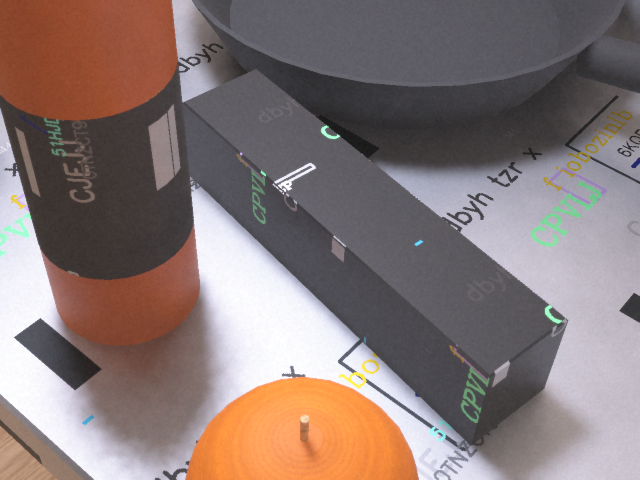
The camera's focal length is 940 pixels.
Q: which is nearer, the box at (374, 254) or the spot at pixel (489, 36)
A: The box at (374, 254)
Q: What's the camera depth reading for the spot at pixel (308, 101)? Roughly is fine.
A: Approximately 464 mm
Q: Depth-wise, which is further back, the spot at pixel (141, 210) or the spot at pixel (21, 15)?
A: The spot at pixel (141, 210)
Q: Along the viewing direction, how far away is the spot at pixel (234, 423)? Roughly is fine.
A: Approximately 278 mm
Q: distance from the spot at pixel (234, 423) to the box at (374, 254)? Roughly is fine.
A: Approximately 98 mm
